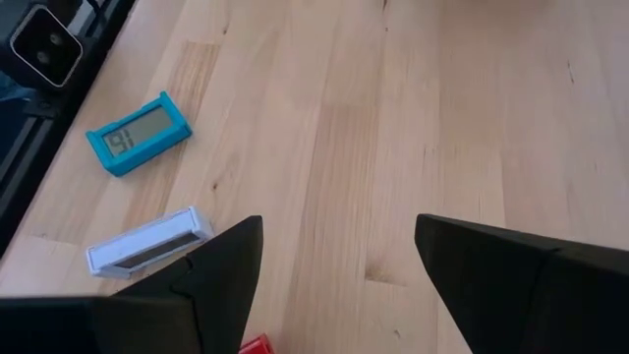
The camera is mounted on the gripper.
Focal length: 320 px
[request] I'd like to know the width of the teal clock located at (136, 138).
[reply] Around 0.035 m across.
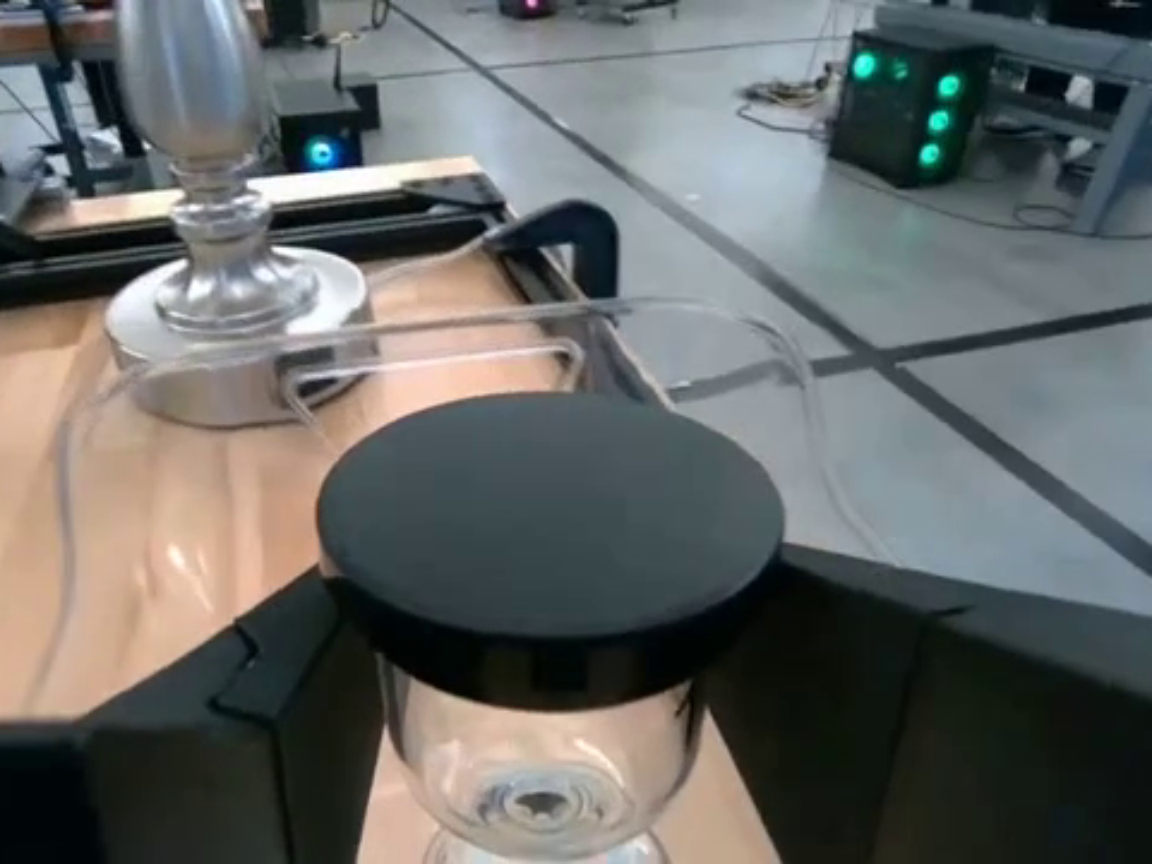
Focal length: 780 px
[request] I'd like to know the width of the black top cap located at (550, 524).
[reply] Around 0.044 m across.
